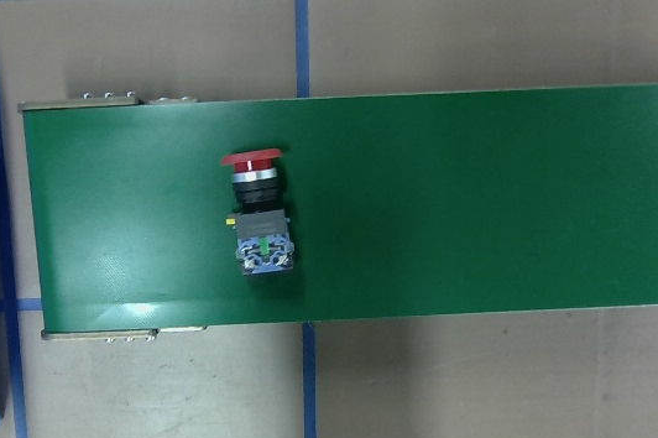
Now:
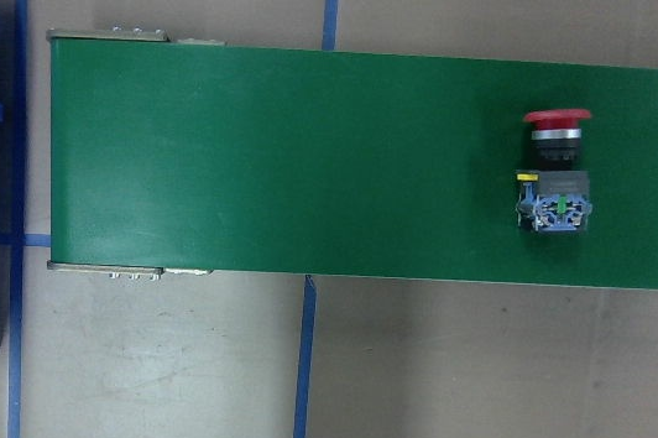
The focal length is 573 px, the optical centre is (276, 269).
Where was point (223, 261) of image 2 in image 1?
[216, 317]
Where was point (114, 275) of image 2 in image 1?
[109, 340]
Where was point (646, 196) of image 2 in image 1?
[637, 213]
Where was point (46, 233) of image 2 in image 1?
[38, 299]
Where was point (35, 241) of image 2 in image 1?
[28, 306]
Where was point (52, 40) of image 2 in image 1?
[24, 113]
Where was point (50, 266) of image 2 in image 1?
[43, 337]
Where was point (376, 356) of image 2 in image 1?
[380, 389]
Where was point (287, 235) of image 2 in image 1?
[278, 286]
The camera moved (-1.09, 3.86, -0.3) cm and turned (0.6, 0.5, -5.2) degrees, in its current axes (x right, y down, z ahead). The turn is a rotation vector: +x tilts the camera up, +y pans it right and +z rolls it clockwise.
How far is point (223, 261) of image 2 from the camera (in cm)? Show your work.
In image 1: (216, 317)
Lens distortion: small
With the camera's turn undone = (216, 317) rotated by (-0.6, -0.5, 5.2) degrees = (207, 317)
Shift in y = 317 - 261 = 56 px
Pixels from centre = 317 - 269 = 48 px
Depth = (focal length · move down - pixels from centre · move ahead) / shift = (573 · 3.86 - 48 · (-0.3)) / 56 = (2211.78 - (-14.4)) / 56 = 2226.18 / 56 = 39.8 cm
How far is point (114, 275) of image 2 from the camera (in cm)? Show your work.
In image 1: (109, 340)
Lens distortion: small
With the camera's turn undone = (109, 340) rotated by (-0.6, -0.5, 5.2) degrees = (97, 331)
Shift in y = 331 - 275 = 56 px
Pixels from centre = 331 - 269 = 62 px
Depth = (focal length · move down - pixels from centre · move ahead) / shift = (573 · 3.86 - 62 · (-0.3)) / 56 = (2211.78 - (-18.6)) / 56 = 2230.38 / 56 = 39.8 cm
